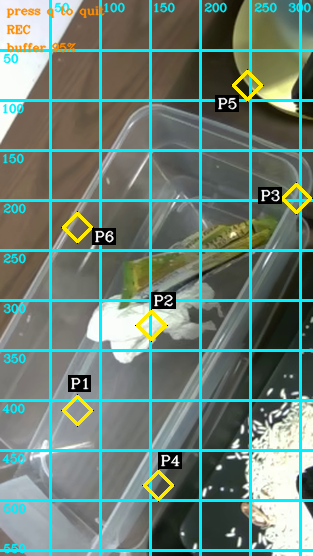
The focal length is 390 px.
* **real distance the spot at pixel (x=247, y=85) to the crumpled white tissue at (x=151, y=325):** 24.1 centimetres
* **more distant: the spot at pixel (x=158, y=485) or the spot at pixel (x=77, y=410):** the spot at pixel (x=77, y=410)
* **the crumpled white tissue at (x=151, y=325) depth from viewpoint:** 30.6 centimetres
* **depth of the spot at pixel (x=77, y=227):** 28.1 centimetres
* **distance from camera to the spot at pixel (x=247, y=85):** 36.6 centimetres
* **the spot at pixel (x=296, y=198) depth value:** 21.8 centimetres
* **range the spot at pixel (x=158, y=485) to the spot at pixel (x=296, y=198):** 23.7 centimetres
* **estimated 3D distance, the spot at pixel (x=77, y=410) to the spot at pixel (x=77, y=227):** 17.3 centimetres
